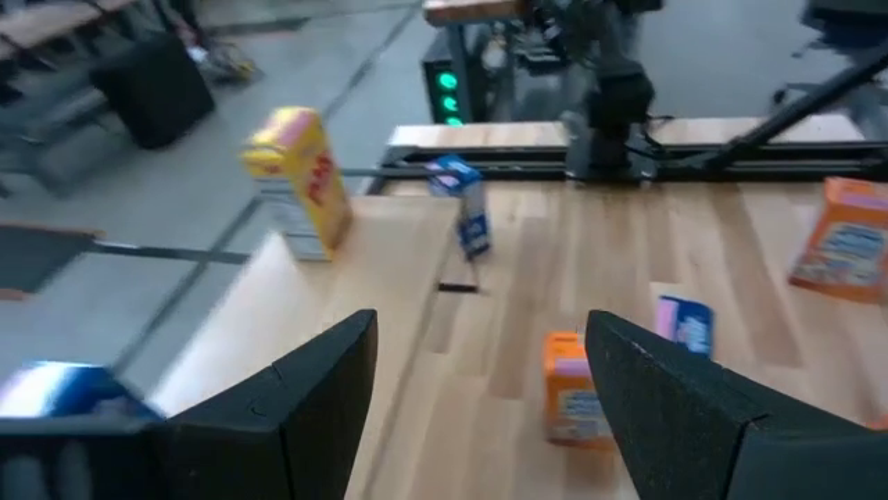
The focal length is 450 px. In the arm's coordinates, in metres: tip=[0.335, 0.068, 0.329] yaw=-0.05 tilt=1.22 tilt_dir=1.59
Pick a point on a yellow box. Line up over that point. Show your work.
Yellow box: pixel (287, 159)
Where the gripper would land: below the image
Gap right in the image ≈ -0.151 m
Gap up in the image ≈ 0.250 m
Image right, in the arm's axes = (cos(yaw), sin(yaw)) = (cos(-0.05), sin(-0.05)) = (0.999, -0.050)
Image up, in the arm's axes = (-sin(yaw), cos(yaw)) = (0.050, 0.999)
Move = gap right * image right + gap up * image up = -0.151 * (0.999, -0.050) + 0.250 * (0.050, 0.999) = (-0.138, 0.257) m
Target = tip + move = (0.335, 0.068) + (-0.138, 0.257) = (0.197, 0.325) m
Distance to move = sqrt((-0.138)^2 + 0.257^2) = 0.292 m
Already lined up (within 0.02 m)? 0.292 >= 0.02, so no
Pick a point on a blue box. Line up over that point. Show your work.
Blue box: pixel (458, 185)
Where the gripper would land: below the image
Gap right in the image ≈ -0.033 m
Gap up in the image ≈ 0.390 m
Image right, in the arm's axes = (cos(yaw), sin(yaw)) = (cos(-0.05), sin(-0.05)) = (0.999, -0.050)
Image up, in the arm's axes = (-sin(yaw), cos(yaw)) = (0.050, 0.999)
Move = gap right * image right + gap up * image up = -0.033 * (0.999, -0.050) + 0.390 * (0.050, 0.999) = (-0.013, 0.391) m
Target = tip + move = (0.335, 0.068) + (-0.013, 0.391) = (0.322, 0.459) m
Distance to move = sqrt((-0.013)^2 + 0.391^2) = 0.391 m
Already lined up (within 0.02 m)? 0.391 >= 0.02, so no
